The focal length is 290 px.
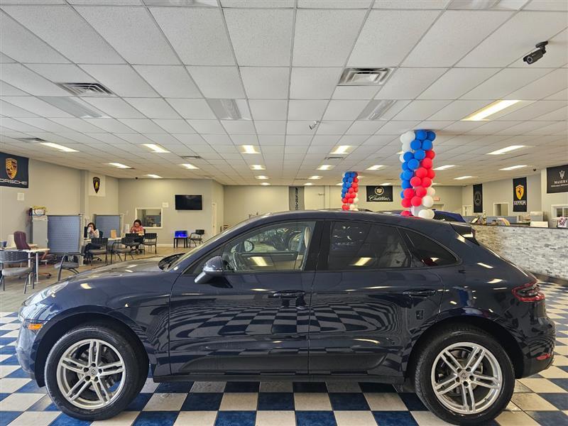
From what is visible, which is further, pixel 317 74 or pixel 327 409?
pixel 317 74

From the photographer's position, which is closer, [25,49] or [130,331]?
[130,331]

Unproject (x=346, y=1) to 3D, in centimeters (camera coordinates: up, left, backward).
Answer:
(171, -50, -230)

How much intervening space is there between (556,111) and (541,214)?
31.7ft

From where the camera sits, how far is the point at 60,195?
33.1ft

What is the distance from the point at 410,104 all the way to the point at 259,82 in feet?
7.96

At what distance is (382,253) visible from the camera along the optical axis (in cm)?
187

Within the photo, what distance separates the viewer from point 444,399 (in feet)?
5.79

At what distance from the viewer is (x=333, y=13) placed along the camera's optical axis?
2.43m

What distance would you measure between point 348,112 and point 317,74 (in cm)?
152

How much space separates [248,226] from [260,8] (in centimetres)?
186

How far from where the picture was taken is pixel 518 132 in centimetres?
608

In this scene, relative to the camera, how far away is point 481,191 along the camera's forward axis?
1700 centimetres

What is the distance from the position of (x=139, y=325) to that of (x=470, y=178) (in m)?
16.1

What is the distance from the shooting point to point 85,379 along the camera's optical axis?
1.81 meters

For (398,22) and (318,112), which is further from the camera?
(318,112)

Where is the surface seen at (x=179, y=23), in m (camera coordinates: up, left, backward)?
(1.71, 0.94, -2.57)

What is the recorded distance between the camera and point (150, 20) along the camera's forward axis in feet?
8.32

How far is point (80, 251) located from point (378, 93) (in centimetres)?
794

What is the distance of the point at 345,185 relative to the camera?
474 inches

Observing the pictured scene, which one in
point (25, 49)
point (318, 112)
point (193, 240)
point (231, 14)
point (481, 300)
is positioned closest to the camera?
point (481, 300)

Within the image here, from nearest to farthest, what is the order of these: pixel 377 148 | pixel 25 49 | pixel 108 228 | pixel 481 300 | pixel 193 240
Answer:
1. pixel 481 300
2. pixel 25 49
3. pixel 377 148
4. pixel 108 228
5. pixel 193 240

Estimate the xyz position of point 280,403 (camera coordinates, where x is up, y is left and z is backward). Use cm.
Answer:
(-130, 3, -194)
